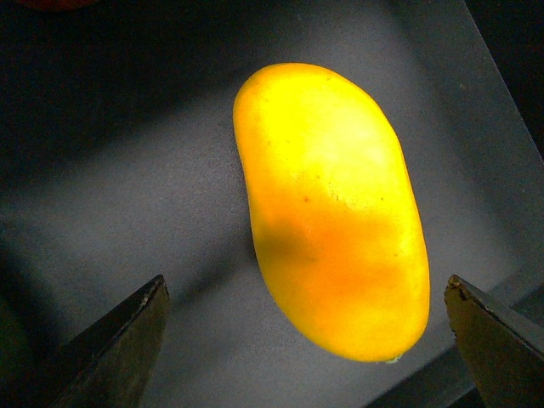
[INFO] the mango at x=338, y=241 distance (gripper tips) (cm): 1.7
